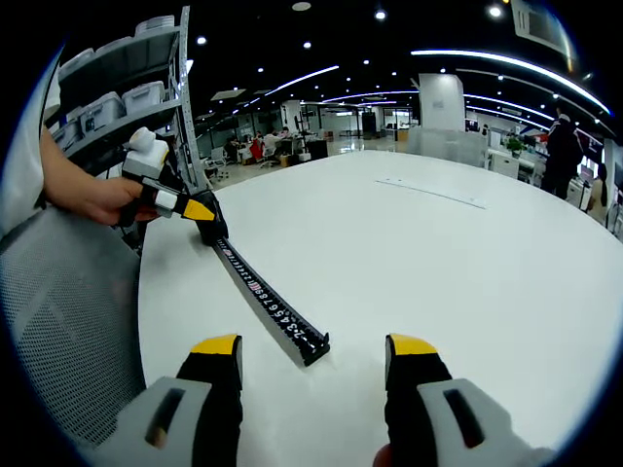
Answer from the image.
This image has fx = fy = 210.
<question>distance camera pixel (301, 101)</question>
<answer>About 5.49 metres from the camera.</answer>
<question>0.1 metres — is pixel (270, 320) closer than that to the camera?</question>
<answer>no</answer>
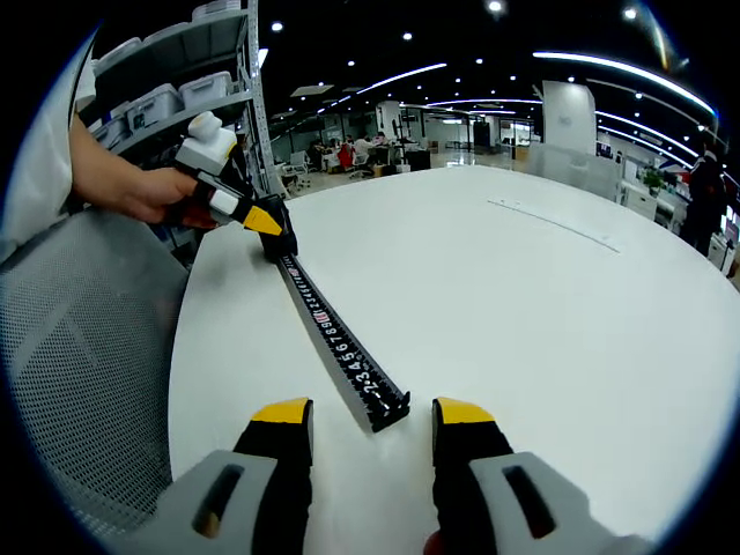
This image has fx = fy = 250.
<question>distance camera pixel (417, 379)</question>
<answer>About 0.15 metres from the camera.</answer>
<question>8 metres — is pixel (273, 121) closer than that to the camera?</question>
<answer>yes</answer>
